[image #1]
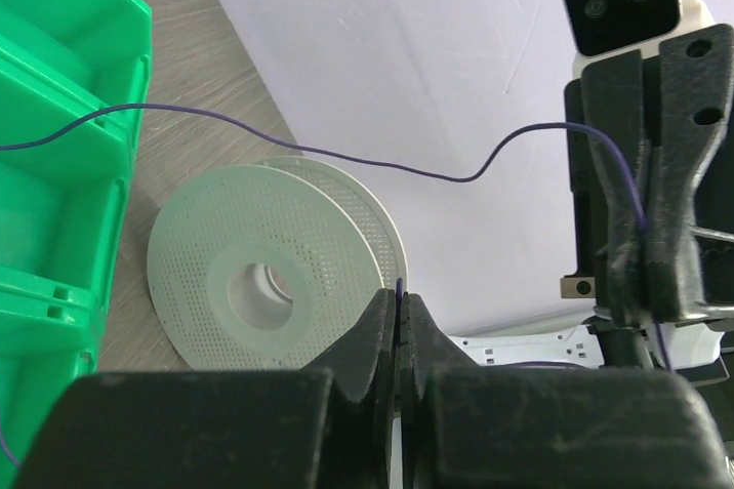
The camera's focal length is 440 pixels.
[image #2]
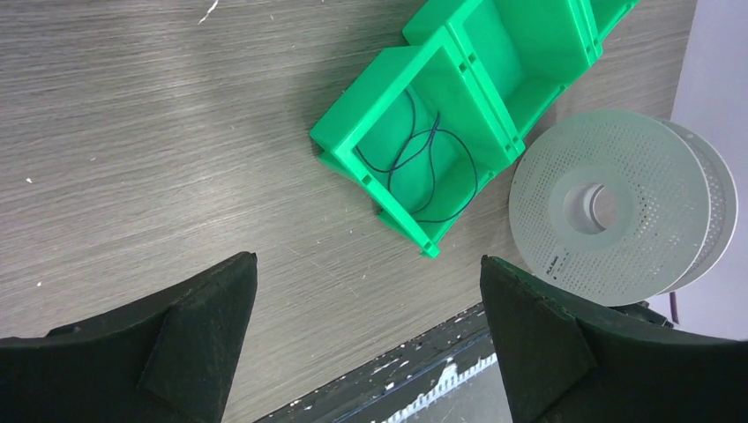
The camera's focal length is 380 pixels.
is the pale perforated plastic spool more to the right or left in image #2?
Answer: right
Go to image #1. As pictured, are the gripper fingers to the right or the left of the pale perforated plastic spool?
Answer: right
